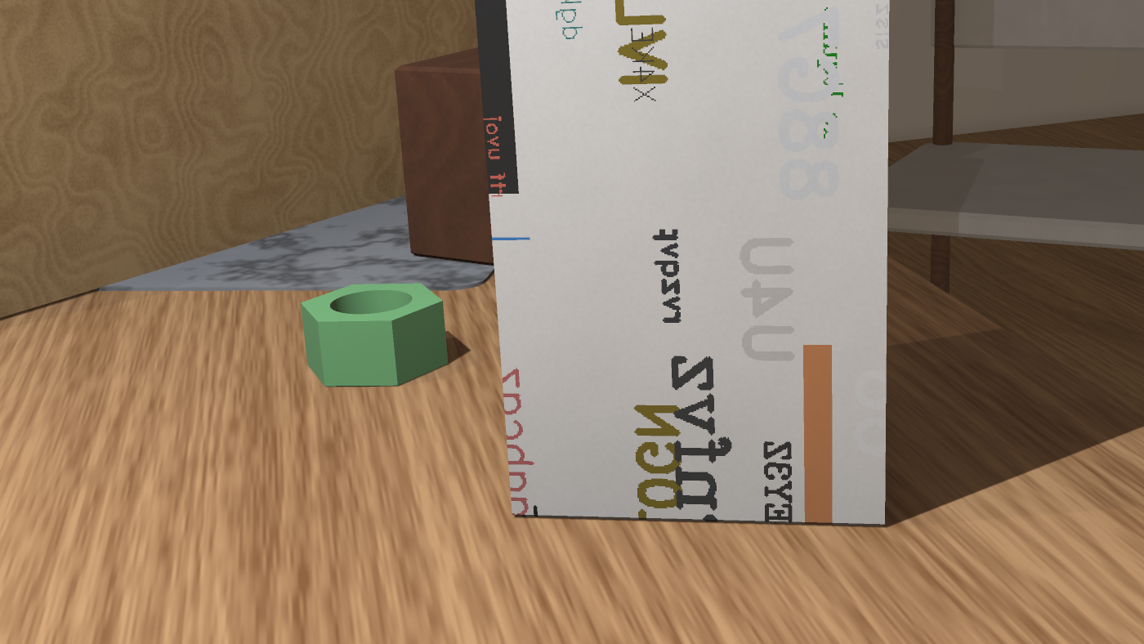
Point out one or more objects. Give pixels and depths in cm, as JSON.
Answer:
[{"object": "nut", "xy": [374, 337], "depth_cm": 36.9}]

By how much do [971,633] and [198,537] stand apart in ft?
0.481

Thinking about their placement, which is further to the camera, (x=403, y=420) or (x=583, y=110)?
(x=403, y=420)

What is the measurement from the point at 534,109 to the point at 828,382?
0.238 ft

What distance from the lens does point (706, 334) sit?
10.92 inches

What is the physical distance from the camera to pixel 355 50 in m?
0.542

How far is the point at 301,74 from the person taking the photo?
20.62 inches

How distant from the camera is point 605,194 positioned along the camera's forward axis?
0.894 ft

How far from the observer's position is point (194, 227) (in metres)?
0.497

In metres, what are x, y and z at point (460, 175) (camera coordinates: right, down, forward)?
(-0.034, -0.045, 0.465)

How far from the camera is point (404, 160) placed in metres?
0.476

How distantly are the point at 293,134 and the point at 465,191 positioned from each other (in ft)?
0.295

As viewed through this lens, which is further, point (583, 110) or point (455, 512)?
point (455, 512)

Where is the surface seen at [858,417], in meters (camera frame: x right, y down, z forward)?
(0.052, 0.017, 0.277)

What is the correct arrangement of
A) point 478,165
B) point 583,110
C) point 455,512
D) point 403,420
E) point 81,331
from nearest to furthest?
point 583,110, point 455,512, point 403,420, point 81,331, point 478,165

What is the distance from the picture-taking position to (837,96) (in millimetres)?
260

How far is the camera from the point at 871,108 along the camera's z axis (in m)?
0.259

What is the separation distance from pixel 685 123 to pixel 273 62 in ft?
0.919
